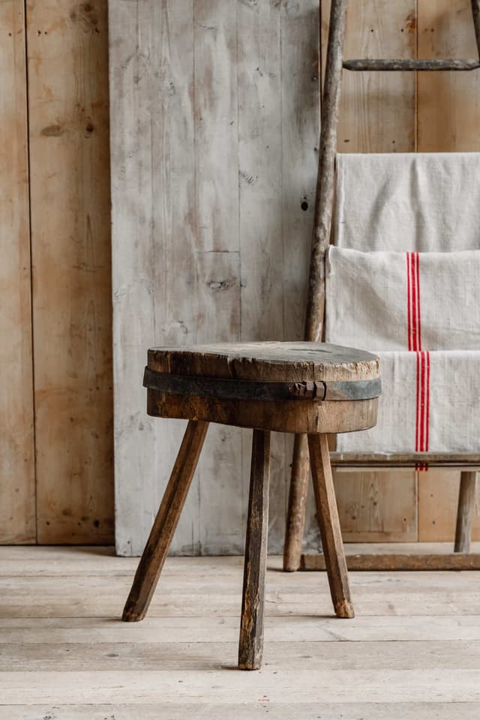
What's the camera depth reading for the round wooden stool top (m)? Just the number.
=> 2.00
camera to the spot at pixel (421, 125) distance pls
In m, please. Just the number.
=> 2.80
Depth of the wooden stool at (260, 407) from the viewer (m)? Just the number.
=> 2.01
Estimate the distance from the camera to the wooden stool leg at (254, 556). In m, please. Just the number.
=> 2.09
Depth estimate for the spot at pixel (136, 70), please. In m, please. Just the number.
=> 2.72
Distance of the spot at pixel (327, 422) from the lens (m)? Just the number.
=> 2.03
